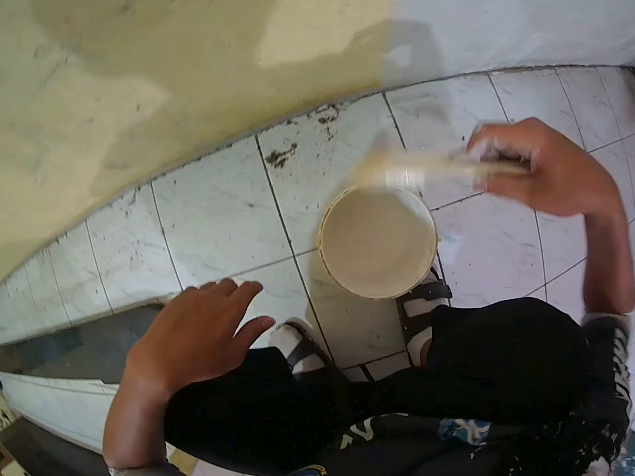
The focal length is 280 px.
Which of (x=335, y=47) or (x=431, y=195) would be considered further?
(x=431, y=195)

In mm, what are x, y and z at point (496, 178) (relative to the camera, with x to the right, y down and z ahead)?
(151, -49, 199)

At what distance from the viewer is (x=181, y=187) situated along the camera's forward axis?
616 millimetres

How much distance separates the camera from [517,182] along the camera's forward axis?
185 mm

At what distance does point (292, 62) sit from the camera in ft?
1.159

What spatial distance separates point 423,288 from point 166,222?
2.016 ft

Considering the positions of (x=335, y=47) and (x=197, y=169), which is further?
(x=197, y=169)

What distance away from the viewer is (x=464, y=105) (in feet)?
1.823

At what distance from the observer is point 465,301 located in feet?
1.920

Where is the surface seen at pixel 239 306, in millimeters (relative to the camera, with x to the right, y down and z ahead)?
(-77, 67, 265)

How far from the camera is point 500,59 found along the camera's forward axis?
469mm

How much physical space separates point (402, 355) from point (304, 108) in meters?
0.595

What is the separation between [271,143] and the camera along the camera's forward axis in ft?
1.947

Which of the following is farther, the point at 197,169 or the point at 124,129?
the point at 197,169

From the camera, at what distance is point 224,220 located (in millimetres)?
610

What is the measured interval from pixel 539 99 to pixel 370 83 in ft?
1.731

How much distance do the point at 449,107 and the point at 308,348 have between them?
25.42 inches

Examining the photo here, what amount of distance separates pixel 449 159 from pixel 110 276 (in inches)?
34.76

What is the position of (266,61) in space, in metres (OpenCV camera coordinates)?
(-0.073, -0.239, 0.324)

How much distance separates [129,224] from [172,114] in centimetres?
42.6

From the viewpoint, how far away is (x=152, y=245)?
2.103 feet
